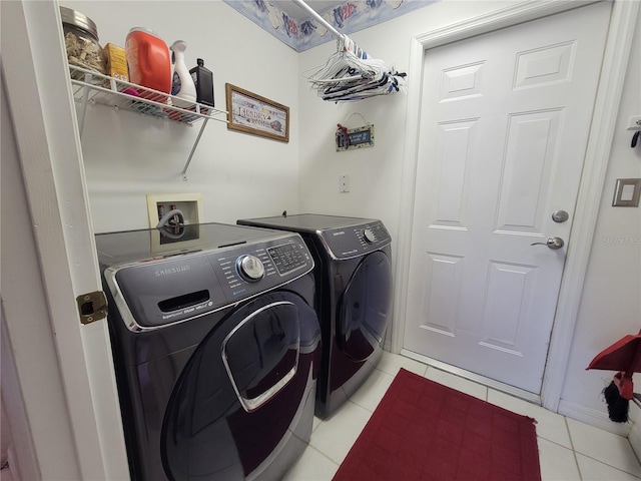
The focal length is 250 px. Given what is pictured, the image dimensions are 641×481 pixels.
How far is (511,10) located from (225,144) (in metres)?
1.67

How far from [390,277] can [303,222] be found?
0.64 meters

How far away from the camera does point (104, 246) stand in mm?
859

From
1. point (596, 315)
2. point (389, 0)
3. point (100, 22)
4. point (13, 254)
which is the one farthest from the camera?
point (389, 0)

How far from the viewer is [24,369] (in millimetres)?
412

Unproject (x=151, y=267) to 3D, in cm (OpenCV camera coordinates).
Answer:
(-41, 6, 61)

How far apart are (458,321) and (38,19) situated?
2067mm

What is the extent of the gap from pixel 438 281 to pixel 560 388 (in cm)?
82

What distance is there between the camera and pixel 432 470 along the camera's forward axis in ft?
3.71

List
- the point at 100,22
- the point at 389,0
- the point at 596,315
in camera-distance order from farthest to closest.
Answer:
the point at 389,0
the point at 596,315
the point at 100,22

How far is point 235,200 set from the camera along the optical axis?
5.47 ft

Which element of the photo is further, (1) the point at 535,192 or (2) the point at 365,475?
(1) the point at 535,192

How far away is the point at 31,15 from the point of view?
0.36m

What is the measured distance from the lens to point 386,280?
154 centimetres

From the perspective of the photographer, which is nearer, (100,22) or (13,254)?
(13,254)

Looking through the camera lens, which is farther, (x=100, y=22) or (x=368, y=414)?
(x=368, y=414)

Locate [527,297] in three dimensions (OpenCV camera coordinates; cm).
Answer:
(120, 33, 147)

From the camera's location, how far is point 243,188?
1.71 meters

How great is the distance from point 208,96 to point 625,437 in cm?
260

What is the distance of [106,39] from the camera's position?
1056mm

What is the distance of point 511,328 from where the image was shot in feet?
5.05

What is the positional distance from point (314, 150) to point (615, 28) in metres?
1.63

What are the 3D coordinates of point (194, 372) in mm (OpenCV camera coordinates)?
(-313, 328, 634)
